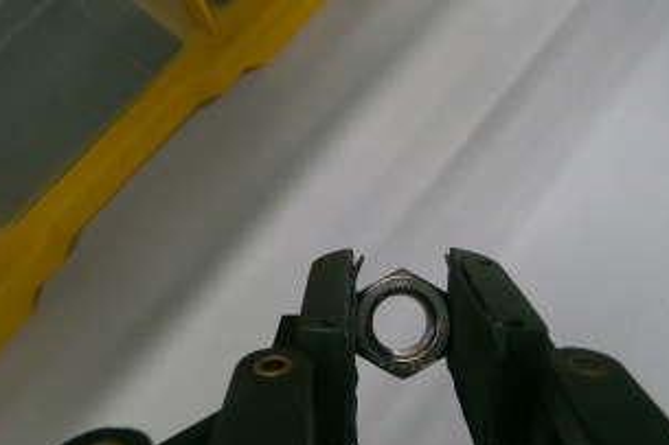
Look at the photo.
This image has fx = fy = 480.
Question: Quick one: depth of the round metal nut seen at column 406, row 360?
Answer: 9.7 centimetres

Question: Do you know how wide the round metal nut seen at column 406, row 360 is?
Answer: 1.9 centimetres

